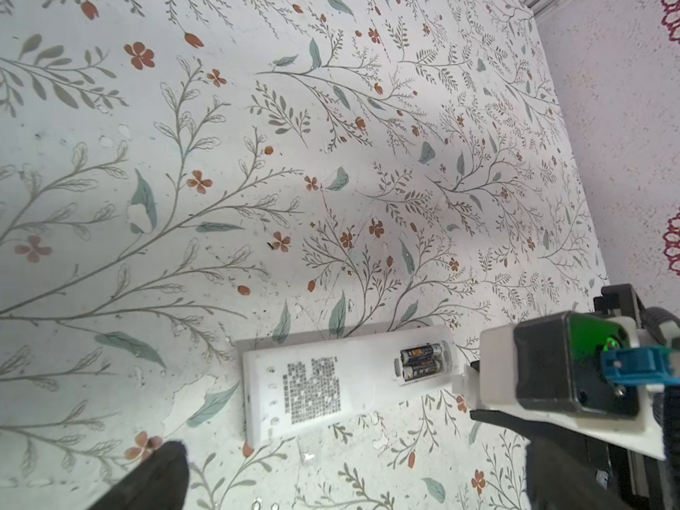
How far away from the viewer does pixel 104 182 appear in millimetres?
200

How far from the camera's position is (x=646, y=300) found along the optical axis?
2.023 feet

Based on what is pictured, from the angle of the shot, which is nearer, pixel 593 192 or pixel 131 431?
pixel 131 431

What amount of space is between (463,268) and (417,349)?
12.8 centimetres

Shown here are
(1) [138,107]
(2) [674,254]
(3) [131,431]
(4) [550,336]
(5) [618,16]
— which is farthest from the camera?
(5) [618,16]

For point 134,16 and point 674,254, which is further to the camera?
point 674,254

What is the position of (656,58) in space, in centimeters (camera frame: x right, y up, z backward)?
(55.3, 31.9, -59.1)

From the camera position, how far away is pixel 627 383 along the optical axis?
11.3 cm

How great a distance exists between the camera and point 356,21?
1.182ft

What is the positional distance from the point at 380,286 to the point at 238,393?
135 millimetres

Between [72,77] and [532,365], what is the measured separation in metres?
0.262

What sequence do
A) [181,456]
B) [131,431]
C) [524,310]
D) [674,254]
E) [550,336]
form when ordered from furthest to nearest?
[674,254] → [524,310] → [131,431] → [550,336] → [181,456]

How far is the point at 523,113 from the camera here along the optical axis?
556mm

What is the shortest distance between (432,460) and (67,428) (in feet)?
0.804

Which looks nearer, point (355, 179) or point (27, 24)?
point (27, 24)

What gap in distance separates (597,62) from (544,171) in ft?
0.975

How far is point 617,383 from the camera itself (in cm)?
11.5

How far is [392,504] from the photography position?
25.5cm

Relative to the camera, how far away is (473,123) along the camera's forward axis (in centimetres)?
45.3

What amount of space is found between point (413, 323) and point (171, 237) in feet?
0.653

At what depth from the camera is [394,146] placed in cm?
34.9

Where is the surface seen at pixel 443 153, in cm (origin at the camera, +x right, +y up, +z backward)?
(11.6, 10.7, -39.6)

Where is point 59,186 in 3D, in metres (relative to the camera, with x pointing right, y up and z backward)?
(-0.140, 0.032, -0.188)
